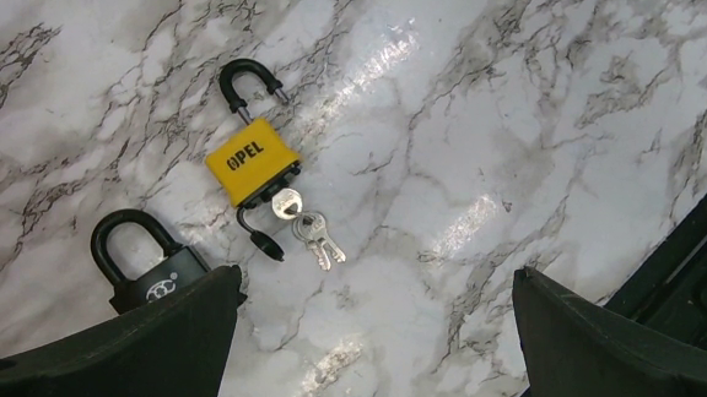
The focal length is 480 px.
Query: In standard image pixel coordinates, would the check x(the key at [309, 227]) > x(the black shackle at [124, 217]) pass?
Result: yes
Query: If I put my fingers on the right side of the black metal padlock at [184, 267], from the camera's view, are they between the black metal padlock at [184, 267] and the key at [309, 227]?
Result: yes
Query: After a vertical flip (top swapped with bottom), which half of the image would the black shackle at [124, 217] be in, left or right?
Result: left
